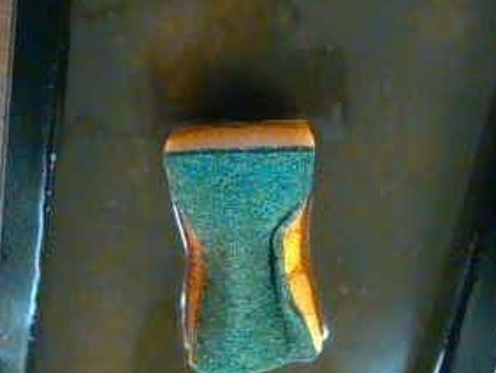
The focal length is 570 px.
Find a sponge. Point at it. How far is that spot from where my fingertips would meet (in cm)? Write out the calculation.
Where the fingertips would meet: pixel (277, 341), depth ≈ 9.5 cm
Sponge: pixel (243, 252), depth ≈ 21.0 cm
Ahead = object depth - fingertip depth = 21.0 - 9.5 = 11.5 cm
Right of the fingertips ≈ -1.4 cm
Down from the fingertips ≈ 0.8 cm
Distance = √(ahead² + right² + down²) = √(11.5² + (-1.4)² + 0.8²) = 11.6 cm
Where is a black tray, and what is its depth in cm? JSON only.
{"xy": [44, 85], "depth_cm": 21.5}
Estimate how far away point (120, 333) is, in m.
0.248
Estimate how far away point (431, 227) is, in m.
0.246
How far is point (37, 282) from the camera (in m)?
0.239
